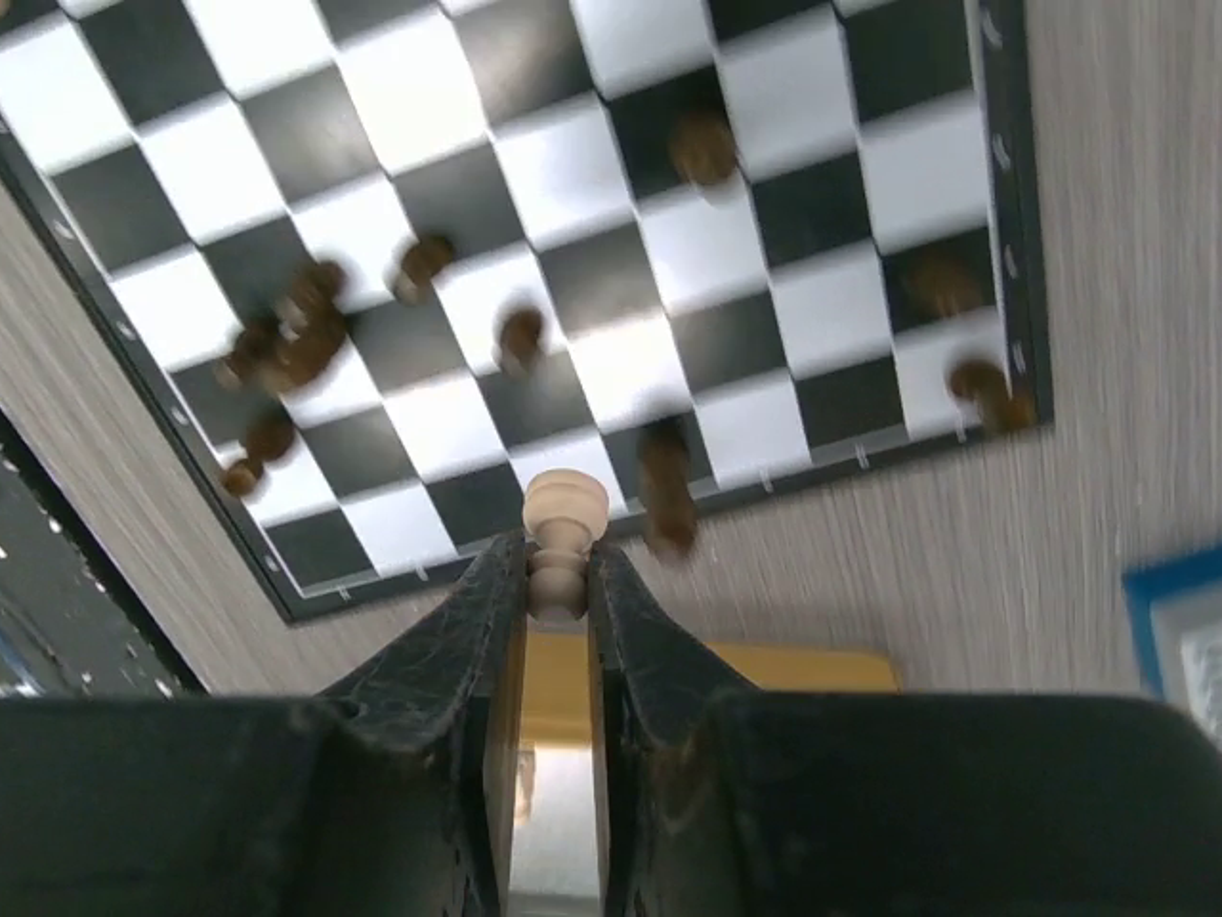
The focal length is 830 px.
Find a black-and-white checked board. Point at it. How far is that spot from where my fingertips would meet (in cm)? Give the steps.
Where the fingertips would meet: at (554, 555), depth ≈ 14.9 cm
Black-and-white checked board: at (231, 138), depth ≈ 22.9 cm
Forward = object depth - fingertip depth = 22.9 - 14.9 = 8.0 cm
Right of the fingertips ≈ -9.2 cm
Down from the fingertips ≈ -10.7 cm
Distance = √(forward² + right² + down²) = √(8.0² + (-9.2)² + (-10.7)²) = 16.2 cm
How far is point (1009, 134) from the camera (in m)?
0.222
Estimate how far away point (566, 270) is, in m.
0.244
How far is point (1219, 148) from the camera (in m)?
0.236
